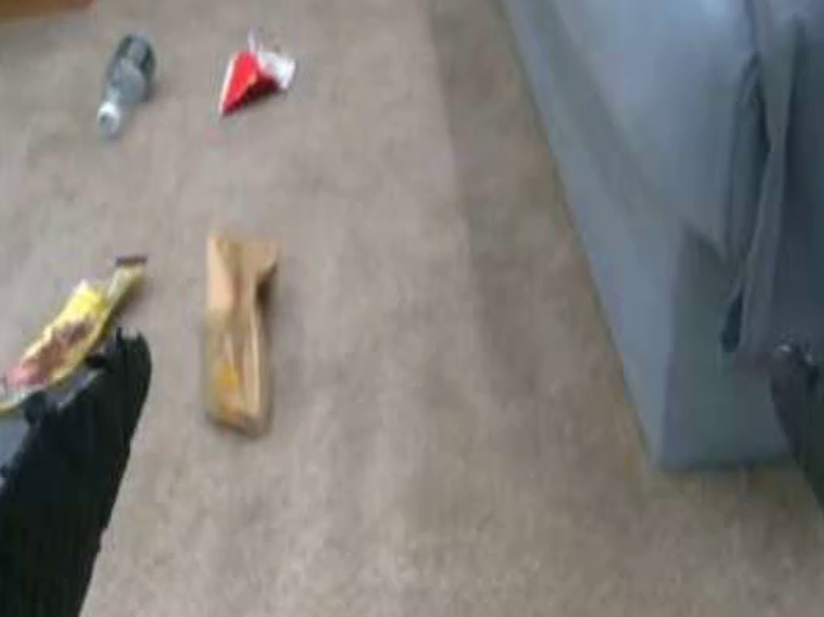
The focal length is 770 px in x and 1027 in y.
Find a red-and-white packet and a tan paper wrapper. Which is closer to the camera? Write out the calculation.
Red-and-white packet: pixel (259, 69), depth ≈ 114.4 cm
Tan paper wrapper: pixel (238, 265), depth ≈ 75.0 cm
Comparison: 75.0 < 114.4
Closer to the camera: tan paper wrapper
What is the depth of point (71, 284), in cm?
88.1
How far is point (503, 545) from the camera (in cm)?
57.1
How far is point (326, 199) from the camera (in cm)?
93.4
